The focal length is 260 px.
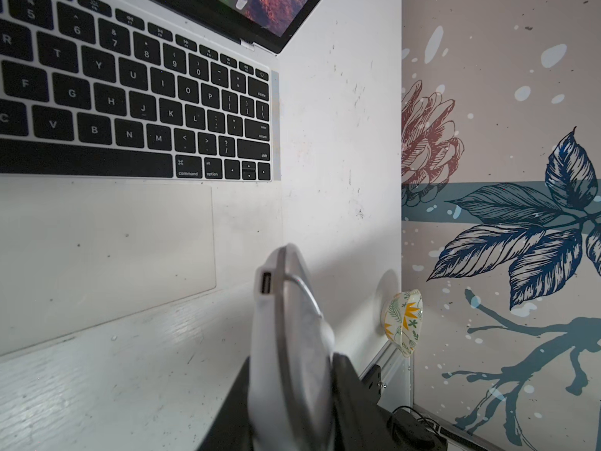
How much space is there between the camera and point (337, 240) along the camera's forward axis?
0.389 m

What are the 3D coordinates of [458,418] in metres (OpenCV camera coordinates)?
(0.403, 0.460, 0.674)

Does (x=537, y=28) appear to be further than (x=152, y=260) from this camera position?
Yes

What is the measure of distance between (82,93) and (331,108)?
0.277 m

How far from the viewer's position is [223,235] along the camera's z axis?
23.9cm

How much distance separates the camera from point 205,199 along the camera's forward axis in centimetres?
22.2

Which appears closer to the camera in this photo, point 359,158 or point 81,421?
point 81,421

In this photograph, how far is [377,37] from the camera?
1.445ft

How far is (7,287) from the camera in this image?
0.139 metres

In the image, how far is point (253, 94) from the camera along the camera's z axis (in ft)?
0.827

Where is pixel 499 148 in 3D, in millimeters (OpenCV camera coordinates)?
(395, -145, 517)

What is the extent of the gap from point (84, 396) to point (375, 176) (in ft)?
1.487

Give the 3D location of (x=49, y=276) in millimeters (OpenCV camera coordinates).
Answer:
(-148, 28, 151)

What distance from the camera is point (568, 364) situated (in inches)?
20.05

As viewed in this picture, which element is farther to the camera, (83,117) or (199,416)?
(199,416)

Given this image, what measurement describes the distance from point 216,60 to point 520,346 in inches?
28.90

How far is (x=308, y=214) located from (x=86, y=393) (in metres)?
0.251

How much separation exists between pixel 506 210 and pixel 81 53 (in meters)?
0.668

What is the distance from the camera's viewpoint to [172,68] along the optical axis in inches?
7.58

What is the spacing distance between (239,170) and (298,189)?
8.8cm

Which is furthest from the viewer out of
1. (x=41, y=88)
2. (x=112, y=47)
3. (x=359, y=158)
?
(x=359, y=158)

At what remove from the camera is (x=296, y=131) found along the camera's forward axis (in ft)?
1.001

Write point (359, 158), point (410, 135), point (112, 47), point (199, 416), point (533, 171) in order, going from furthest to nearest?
point (410, 135) → point (533, 171) → point (359, 158) → point (199, 416) → point (112, 47)
